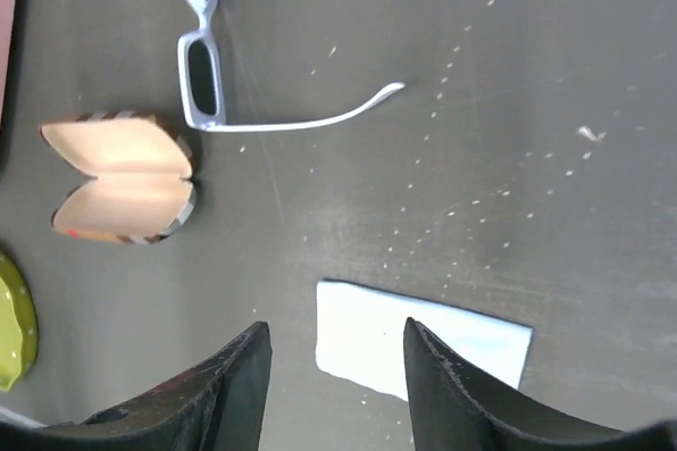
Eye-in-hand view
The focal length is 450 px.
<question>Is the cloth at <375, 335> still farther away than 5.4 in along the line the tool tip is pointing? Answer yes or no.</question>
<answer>no</answer>
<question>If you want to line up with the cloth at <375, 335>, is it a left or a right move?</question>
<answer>right</answer>
